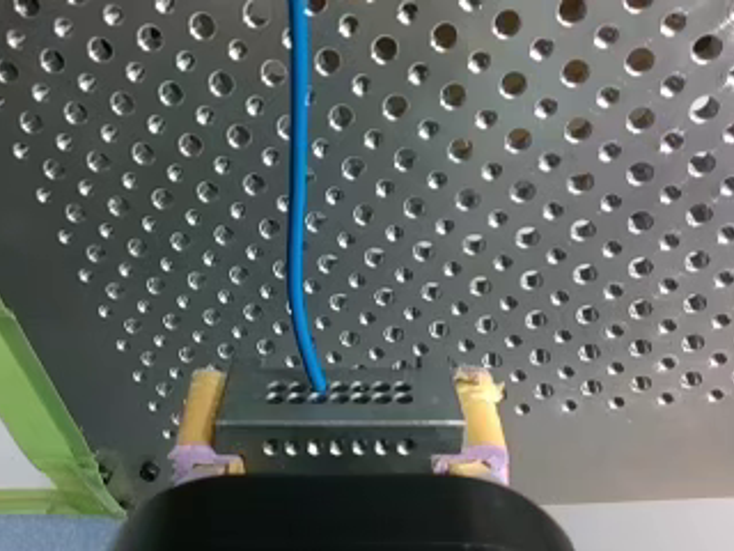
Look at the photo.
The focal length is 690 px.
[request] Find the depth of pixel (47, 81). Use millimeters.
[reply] 255
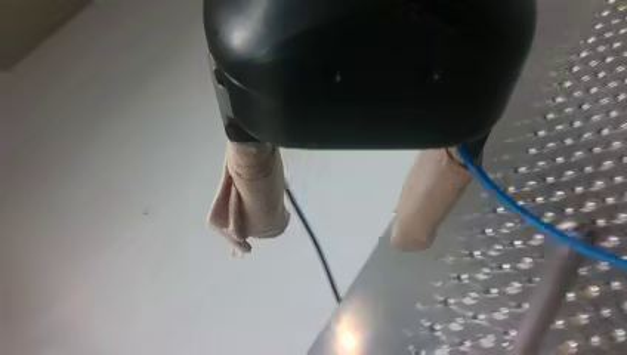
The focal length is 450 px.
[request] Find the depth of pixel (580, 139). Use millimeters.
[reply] 344
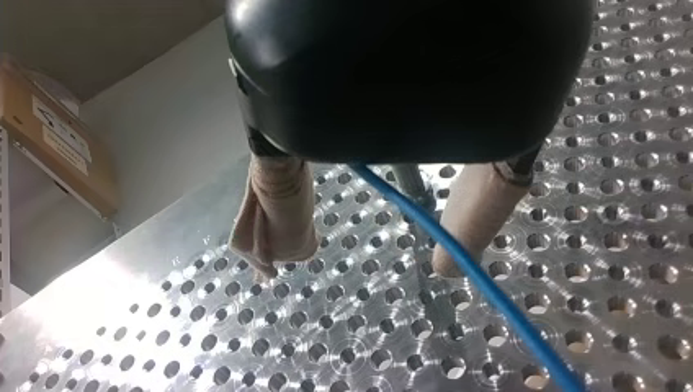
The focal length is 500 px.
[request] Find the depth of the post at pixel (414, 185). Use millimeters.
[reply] 233
